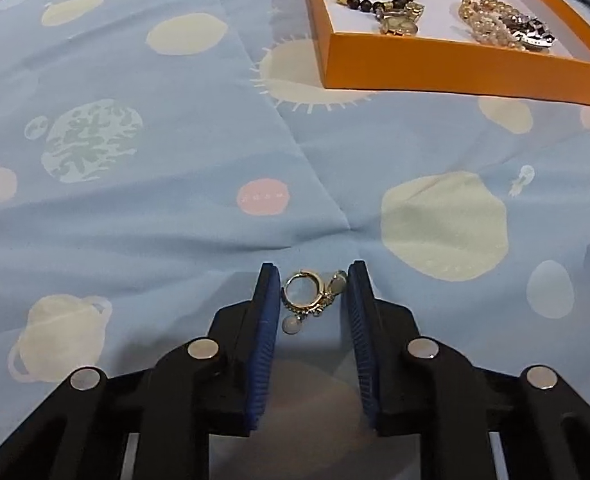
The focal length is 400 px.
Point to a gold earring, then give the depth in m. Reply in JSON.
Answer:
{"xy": [304, 292], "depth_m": 0.130}

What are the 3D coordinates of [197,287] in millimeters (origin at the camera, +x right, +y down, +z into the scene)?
(-32, 16, 129)

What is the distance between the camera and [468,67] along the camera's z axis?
171 mm

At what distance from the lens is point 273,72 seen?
186mm

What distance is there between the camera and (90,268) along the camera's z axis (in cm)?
12.9

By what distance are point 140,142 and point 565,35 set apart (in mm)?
307

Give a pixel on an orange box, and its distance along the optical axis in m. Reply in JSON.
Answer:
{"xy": [466, 75], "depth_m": 0.175}

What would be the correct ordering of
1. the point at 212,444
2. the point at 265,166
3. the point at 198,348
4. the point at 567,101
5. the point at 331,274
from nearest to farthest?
the point at 198,348 → the point at 212,444 → the point at 331,274 → the point at 265,166 → the point at 567,101

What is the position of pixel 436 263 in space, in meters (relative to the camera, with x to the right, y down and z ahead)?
(0.051, 0.010, 0.136)

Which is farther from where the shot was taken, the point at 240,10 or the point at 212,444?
the point at 240,10

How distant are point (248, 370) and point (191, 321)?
0.156 ft

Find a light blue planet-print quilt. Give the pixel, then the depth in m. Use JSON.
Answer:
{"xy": [105, 112], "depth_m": 0.167}

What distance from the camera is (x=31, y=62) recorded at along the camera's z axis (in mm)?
187

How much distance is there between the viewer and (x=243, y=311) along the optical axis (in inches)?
4.00

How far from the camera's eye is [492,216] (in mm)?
147

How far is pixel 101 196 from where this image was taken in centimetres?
14.4

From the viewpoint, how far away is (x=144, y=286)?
128mm

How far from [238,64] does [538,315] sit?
7.10 inches

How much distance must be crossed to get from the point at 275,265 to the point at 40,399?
0.312ft

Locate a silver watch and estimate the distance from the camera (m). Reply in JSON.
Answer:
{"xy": [536, 36], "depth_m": 0.211}

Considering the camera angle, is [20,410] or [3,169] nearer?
[20,410]
